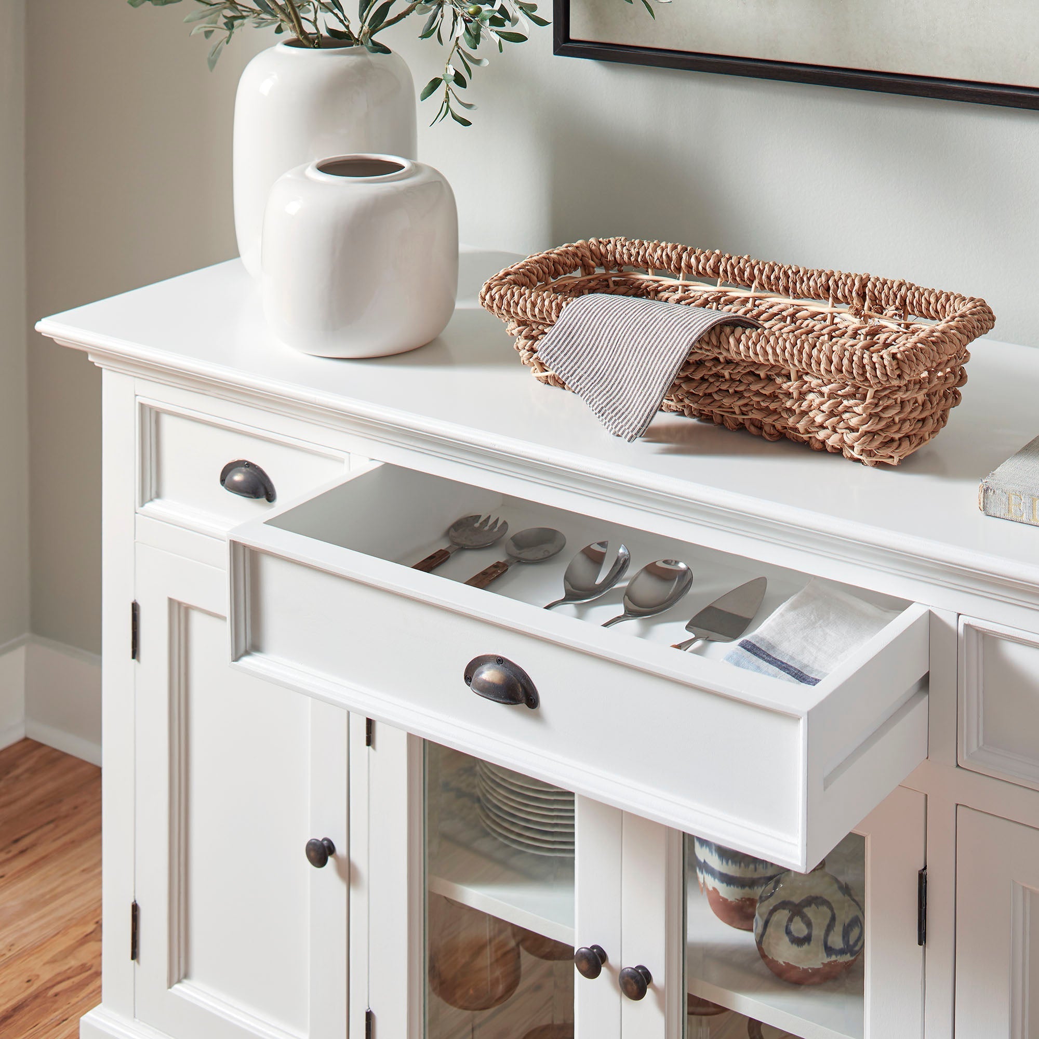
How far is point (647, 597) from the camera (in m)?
2.637
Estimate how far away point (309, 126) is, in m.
2.927
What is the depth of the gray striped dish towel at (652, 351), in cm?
254.7
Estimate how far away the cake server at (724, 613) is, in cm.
258.3
